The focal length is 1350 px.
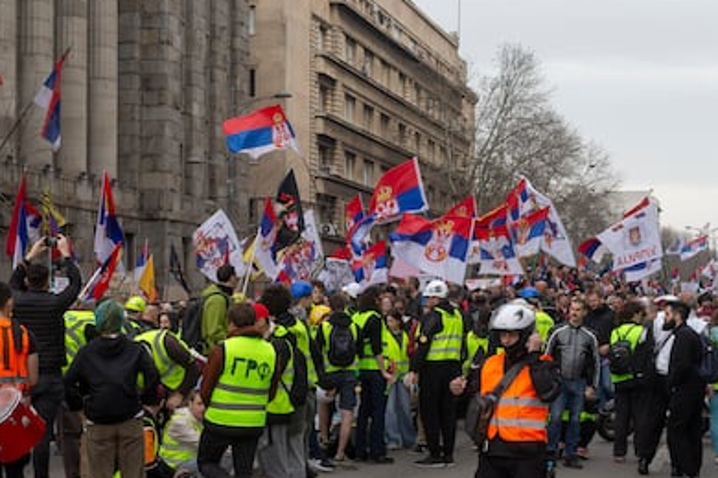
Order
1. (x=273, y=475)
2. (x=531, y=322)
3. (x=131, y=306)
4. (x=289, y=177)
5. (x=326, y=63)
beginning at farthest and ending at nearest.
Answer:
(x=326, y=63) → (x=289, y=177) → (x=131, y=306) → (x=273, y=475) → (x=531, y=322)

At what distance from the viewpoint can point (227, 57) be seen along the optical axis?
57838mm

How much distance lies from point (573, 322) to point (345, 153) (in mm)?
63009

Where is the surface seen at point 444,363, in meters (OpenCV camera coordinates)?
(0.92, 1.34, 14.55)

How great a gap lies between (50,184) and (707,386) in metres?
32.0

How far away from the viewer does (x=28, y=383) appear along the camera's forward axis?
951 centimetres

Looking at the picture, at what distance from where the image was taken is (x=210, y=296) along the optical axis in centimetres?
1201

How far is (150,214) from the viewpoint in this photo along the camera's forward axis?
51.0m

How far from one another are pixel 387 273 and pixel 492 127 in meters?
39.9

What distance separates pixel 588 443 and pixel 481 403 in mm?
7834

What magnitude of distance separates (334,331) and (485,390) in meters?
6.01

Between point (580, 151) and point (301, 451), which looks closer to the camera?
point (301, 451)

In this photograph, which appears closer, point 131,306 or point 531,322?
point 531,322

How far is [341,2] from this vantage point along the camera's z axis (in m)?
73.8

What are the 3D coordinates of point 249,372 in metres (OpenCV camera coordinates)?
(-0.77, 0.94, 9.52)

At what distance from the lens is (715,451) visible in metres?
14.8

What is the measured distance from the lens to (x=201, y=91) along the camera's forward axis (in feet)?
180

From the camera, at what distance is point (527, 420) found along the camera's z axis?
7.87m

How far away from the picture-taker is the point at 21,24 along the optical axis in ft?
145

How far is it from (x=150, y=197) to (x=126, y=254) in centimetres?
308

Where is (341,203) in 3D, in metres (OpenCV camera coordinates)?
(-0.97, -2.00, 75.56)

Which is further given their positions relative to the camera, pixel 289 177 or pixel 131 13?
pixel 131 13

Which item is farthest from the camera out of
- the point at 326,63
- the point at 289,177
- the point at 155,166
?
the point at 326,63
